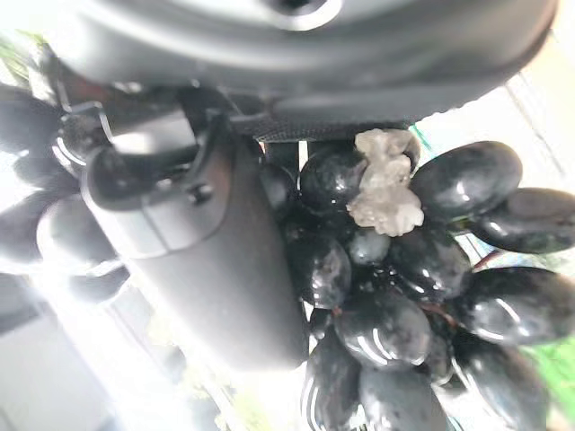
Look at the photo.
Find the depth of the point at x=517, y=312. In m, please.

The point at x=517, y=312 sits 0.075 m from the camera.

Report the depth value at the point at x=504, y=207. In m, please.

As far as I can tell, the point at x=504, y=207 is 0.080 m from the camera.

camera to the point at x=96, y=232 distance pls
In m, please.

Looking through the camera, the point at x=96, y=232 is about 0.068 m away.

Distance between the point at x=504, y=207 and the point at x=16, y=101 please
In m, please.

The distance separating the point at x=504, y=207 and the point at x=16, y=101 is roughly 0.153 m.

Please report the distance between the lens and the point at x=16, y=101. In m, please.

The camera sees the point at x=16, y=101 at a depth of 0.084 m.

the depth at the point at x=217, y=366 in m?

In this image, the depth of the point at x=217, y=366 is roughly 0.079 m.

distance from camera to the point at x=542, y=307 in m?

Looking through the camera, the point at x=542, y=307 is about 0.074 m away.

What's the distance from my viewpoint to the point at x=518, y=219 in m?

The camera sees the point at x=518, y=219 at a depth of 0.079 m.

